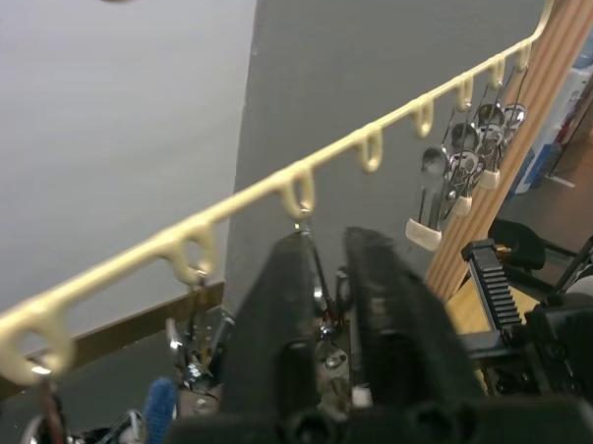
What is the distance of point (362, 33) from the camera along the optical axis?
0.611 metres

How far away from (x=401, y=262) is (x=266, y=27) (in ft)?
2.656

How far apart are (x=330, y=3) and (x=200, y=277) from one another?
0.650m

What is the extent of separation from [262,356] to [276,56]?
806mm

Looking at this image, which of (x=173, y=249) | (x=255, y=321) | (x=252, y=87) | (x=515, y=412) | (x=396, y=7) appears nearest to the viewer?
(x=515, y=412)

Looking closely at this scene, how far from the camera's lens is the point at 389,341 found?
0.069 meters

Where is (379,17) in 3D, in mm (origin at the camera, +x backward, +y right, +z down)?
(-578, 126, -310)

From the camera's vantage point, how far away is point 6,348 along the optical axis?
0.134 metres

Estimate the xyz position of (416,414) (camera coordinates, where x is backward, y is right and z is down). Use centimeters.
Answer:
(-5.1, 1.6, 2.6)

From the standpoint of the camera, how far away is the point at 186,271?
0.399ft

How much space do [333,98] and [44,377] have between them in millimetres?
642

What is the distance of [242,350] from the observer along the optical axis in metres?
0.070

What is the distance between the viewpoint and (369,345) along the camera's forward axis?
0.071 metres

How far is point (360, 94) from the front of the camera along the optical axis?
650 mm

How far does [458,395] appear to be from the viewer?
0.185ft

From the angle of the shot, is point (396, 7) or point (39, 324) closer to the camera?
point (39, 324)

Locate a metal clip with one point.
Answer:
(325, 325)

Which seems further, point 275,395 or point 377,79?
point 377,79
